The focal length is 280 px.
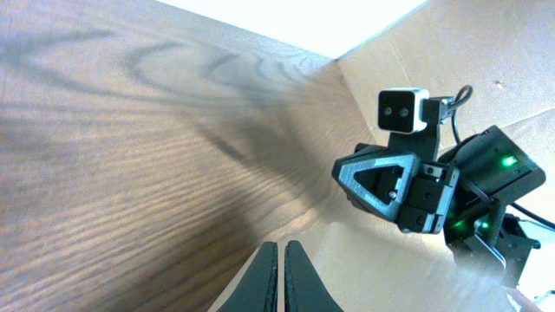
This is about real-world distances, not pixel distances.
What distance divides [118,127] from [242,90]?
21.3 cm

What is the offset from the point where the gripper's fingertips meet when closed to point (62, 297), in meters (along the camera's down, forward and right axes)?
(0.051, 0.072, -0.130)

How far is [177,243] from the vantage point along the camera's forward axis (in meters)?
0.240

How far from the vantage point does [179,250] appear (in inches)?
9.42

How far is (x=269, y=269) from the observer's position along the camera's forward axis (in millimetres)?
72

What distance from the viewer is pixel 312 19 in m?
0.613

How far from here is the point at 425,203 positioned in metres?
0.250

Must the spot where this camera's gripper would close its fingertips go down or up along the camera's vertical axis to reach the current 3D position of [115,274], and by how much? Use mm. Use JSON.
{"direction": "down", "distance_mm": 48}

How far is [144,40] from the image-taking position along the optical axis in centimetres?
30.3

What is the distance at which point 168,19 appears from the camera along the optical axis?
1.146 ft

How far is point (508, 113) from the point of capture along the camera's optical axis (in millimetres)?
739

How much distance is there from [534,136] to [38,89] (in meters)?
0.979

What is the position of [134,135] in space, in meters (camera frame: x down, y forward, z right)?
(-0.019, 0.249, -0.129)

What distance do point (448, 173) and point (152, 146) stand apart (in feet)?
0.879

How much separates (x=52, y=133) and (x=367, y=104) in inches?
34.58

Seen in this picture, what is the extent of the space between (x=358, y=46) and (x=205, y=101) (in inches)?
29.36

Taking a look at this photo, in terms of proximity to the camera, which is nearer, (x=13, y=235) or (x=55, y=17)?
(x=13, y=235)

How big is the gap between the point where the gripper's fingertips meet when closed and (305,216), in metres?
0.330

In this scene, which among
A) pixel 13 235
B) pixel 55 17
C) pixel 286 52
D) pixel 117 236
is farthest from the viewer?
pixel 286 52

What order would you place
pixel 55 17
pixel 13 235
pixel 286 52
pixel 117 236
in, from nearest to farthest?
pixel 13 235
pixel 117 236
pixel 55 17
pixel 286 52

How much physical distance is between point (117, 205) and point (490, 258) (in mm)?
352

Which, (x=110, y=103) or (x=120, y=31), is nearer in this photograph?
(x=110, y=103)

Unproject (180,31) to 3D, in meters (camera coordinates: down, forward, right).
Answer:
(-0.161, 0.360, -0.127)

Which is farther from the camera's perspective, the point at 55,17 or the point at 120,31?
the point at 120,31

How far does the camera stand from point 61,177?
192 millimetres

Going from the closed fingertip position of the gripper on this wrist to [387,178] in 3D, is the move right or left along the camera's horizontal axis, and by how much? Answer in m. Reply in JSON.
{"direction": "right", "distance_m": 0.099}

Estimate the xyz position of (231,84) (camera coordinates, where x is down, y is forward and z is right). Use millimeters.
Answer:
(-103, 402, -69)
